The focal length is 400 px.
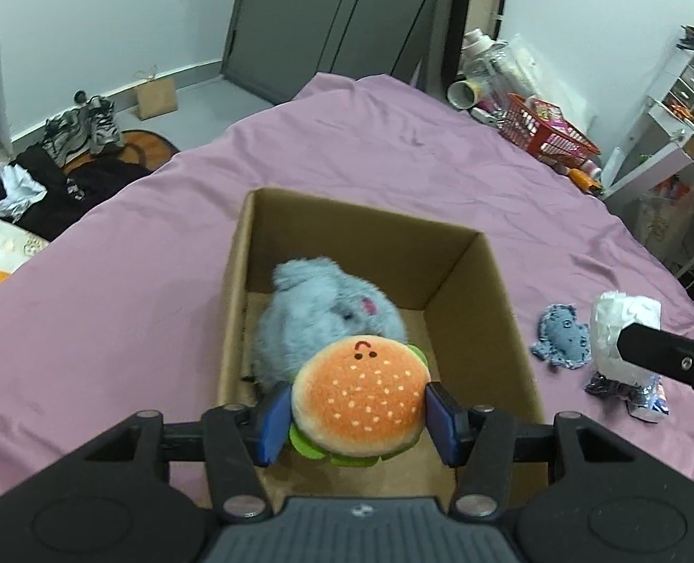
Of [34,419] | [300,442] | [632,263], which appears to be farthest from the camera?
[632,263]

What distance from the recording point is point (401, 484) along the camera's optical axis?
22.3 centimetres

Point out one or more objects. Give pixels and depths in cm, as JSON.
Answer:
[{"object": "burger plush", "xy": [359, 402], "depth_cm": 13.5}, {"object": "fluffy grey-blue plush", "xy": [323, 307], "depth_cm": 21.2}, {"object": "purple bed", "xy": [151, 281], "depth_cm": 26.1}, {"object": "open cardboard box", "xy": [492, 313], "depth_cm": 23.0}]

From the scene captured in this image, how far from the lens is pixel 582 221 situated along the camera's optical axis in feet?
1.699

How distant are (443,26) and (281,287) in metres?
0.692

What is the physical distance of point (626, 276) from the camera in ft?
1.486

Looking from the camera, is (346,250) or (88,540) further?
(346,250)

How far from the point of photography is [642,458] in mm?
58

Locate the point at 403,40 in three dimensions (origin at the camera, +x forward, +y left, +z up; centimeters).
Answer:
(105.3, -16.9, 74.8)

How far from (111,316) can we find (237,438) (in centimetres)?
20.1

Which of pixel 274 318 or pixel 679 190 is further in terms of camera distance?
pixel 679 190

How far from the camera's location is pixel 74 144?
2.994ft

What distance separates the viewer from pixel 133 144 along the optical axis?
1.021 m

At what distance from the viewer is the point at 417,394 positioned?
13.9cm

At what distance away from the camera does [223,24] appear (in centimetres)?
126.5

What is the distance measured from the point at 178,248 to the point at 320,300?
0.140 meters

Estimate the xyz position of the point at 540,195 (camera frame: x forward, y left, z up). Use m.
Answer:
(0.515, -0.277, 0.126)

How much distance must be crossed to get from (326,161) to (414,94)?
0.986ft
